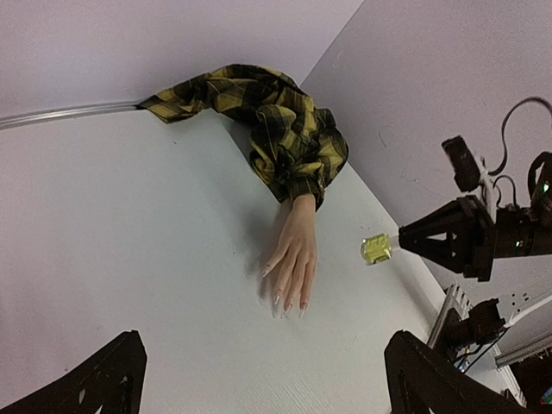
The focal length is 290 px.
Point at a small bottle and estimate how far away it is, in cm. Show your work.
Pixel: (378, 247)
Opposite edges: (376, 235), (384, 261)
Size in pixels = √((384 − 376)² + (261 − 235)²) = 27 px
Actual size ≈ 3.1 cm
Distance from the camera = focal length × actual size / size in pixels = 290 × 3.1 / 27 = 33.3 cm
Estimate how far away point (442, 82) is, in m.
0.59
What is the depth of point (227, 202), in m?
0.48
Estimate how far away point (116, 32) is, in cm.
38.9
